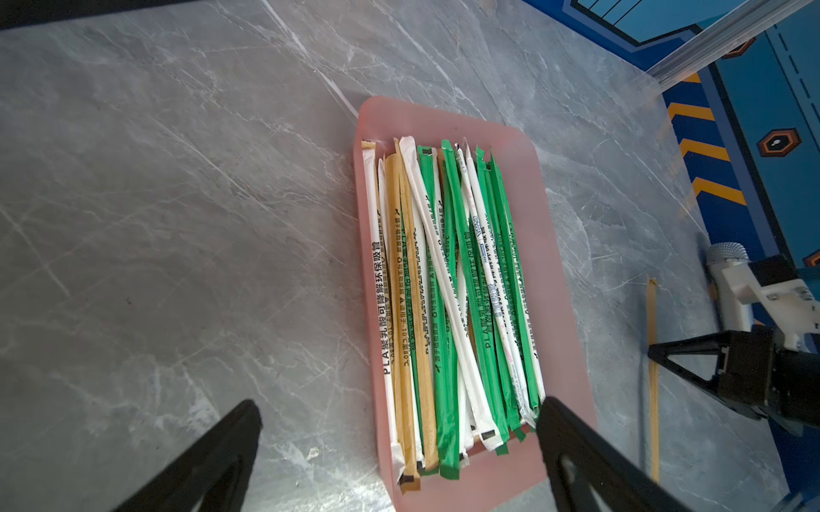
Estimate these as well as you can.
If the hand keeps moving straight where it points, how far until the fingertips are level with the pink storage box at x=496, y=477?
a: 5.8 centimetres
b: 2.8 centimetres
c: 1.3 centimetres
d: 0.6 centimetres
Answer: a
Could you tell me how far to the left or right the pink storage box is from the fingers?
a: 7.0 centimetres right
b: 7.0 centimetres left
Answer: a
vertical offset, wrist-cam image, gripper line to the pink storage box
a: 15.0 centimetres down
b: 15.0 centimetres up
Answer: a
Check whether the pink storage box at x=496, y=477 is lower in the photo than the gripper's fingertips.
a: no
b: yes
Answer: b
